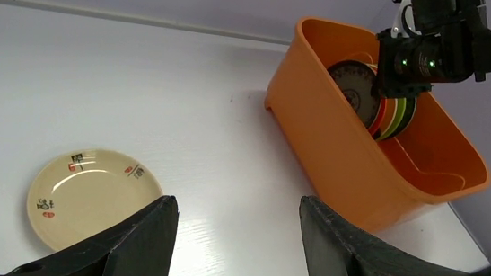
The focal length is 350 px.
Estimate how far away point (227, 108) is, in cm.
62.6
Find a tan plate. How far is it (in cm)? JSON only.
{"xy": [85, 191], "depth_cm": 41.1}
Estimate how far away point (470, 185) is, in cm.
57.1
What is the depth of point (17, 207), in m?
0.375
